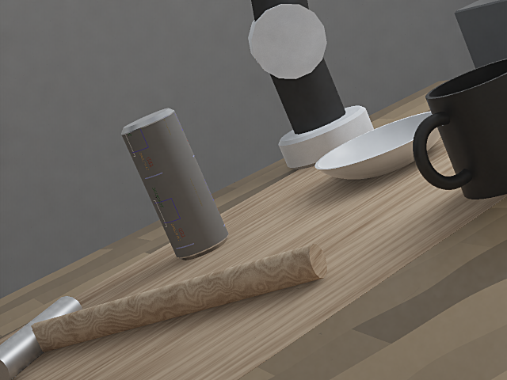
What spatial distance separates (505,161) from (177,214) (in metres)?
0.324

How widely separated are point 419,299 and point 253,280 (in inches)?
6.33

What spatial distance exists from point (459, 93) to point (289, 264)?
0.169 m

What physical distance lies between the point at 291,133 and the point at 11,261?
11.606ft

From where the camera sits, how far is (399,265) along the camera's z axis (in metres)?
0.695

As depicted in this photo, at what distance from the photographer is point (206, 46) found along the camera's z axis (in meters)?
4.298

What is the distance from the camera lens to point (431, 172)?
0.745m

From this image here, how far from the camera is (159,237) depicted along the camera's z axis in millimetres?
1128

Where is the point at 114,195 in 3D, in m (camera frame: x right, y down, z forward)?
(-0.589, 0.025, 4.459)

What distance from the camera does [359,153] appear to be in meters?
1.047

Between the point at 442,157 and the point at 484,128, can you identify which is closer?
the point at 484,128

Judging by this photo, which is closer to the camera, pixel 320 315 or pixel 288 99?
pixel 320 315

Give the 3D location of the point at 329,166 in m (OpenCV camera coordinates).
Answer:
(0.074, -0.023, 1.021)

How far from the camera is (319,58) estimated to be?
113.3 centimetres

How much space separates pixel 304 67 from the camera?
1.134 m

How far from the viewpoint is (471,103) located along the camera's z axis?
2.423 ft

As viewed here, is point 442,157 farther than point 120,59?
No
